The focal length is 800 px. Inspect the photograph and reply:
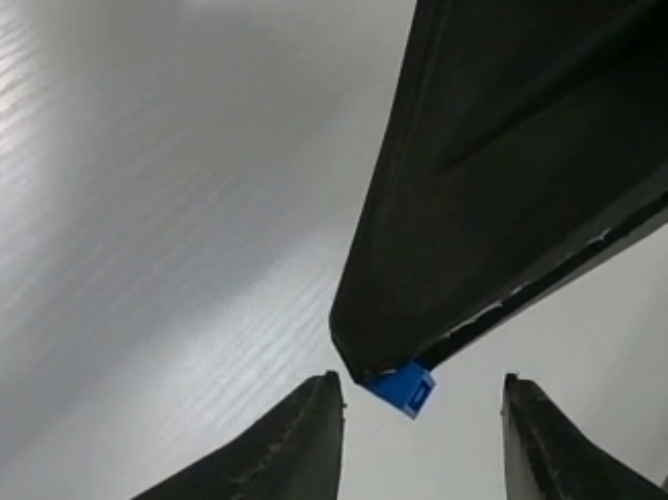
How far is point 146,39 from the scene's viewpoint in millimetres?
267

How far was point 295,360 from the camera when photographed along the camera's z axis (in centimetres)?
29.5

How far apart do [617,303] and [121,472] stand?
25.3 centimetres

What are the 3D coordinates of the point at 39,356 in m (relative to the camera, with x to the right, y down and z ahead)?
(-0.086, 0.032, 0.250)

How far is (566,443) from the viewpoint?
102mm

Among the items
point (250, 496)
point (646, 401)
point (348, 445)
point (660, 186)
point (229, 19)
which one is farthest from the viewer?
point (646, 401)

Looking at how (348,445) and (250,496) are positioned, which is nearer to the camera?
(250,496)

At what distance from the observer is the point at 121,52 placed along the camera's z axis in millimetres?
263

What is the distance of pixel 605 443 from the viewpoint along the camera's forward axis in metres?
0.391

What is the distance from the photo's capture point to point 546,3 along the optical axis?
135mm

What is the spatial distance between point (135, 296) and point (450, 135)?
0.521 feet

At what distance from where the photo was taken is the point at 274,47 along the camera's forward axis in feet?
0.955

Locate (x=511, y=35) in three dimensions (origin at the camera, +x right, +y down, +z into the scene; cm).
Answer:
(3.0, -3.6, 13.5)

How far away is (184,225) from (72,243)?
1.40 inches

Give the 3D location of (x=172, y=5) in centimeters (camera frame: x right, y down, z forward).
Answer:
(-5.0, -7.8, 27.1)

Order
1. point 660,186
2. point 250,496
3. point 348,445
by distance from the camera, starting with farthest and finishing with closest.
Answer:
point 348,445
point 660,186
point 250,496

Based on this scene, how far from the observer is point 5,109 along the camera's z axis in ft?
0.807

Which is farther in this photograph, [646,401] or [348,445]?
[646,401]

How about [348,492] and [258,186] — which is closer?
[258,186]

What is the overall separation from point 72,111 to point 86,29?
0.083 ft

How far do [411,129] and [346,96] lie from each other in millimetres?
176

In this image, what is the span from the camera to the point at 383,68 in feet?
1.034

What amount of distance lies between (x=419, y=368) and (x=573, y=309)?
0.262 meters
